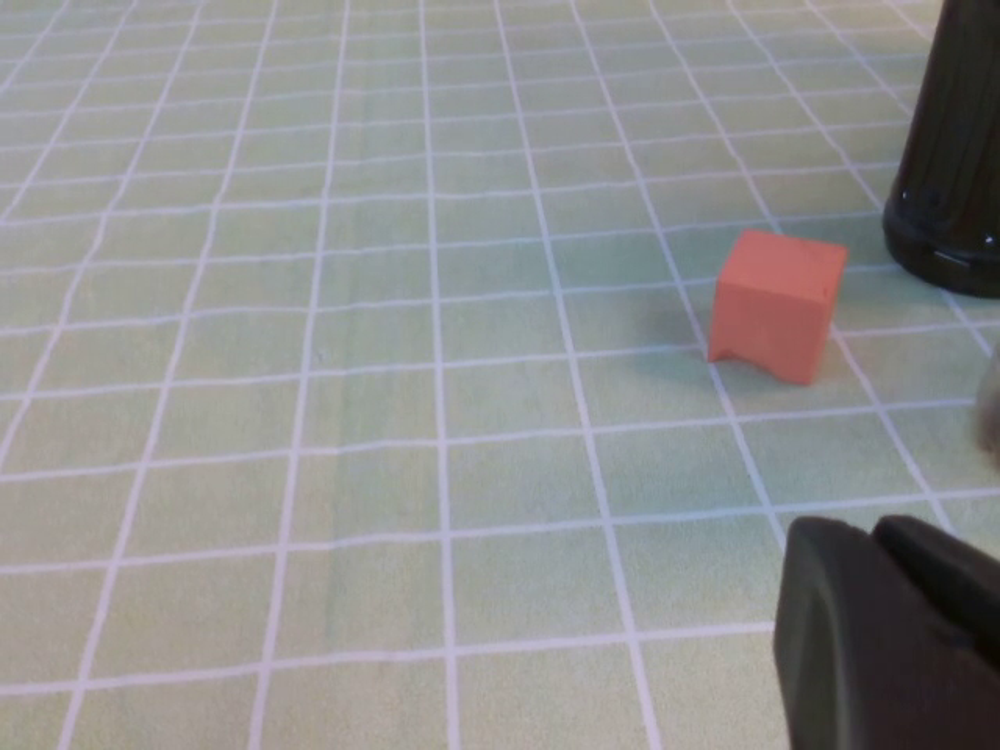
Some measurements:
<question>What's the actual width across the orange cube at (777, 305)?</question>
<answer>4cm</answer>
